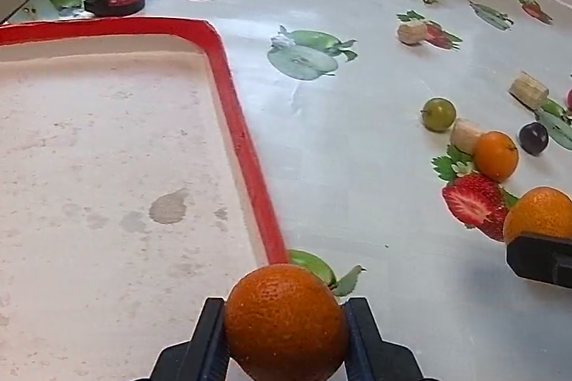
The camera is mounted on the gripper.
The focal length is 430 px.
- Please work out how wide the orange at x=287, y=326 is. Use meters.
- 0.031m
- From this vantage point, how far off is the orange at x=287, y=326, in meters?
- 0.098m
